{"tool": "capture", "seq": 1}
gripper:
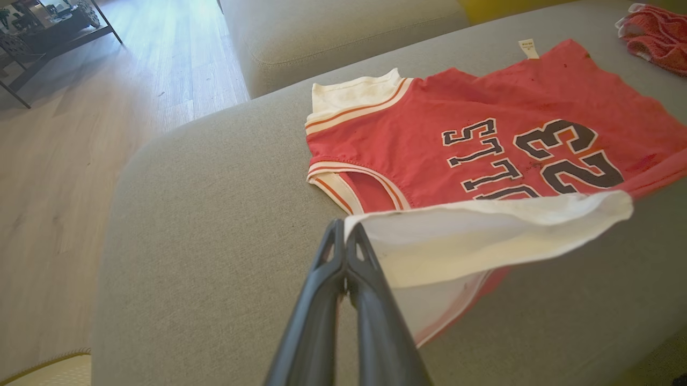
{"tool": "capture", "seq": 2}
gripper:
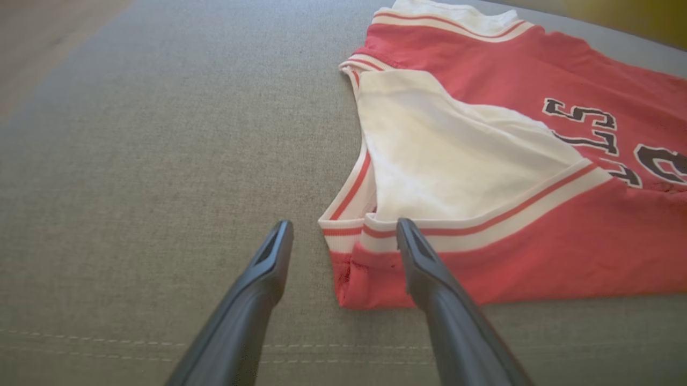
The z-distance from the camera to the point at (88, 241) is 0.126 metres.
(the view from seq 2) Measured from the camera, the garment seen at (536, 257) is 0.137 metres away.
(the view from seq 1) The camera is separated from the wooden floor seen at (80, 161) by 1.006 metres.
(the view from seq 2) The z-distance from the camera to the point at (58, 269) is 0.119 metres.
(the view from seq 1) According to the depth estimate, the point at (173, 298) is 0.242 metres from the camera.
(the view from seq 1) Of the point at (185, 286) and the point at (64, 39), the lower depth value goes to the point at (185, 286).
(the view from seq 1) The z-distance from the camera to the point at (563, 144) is 0.274 metres.
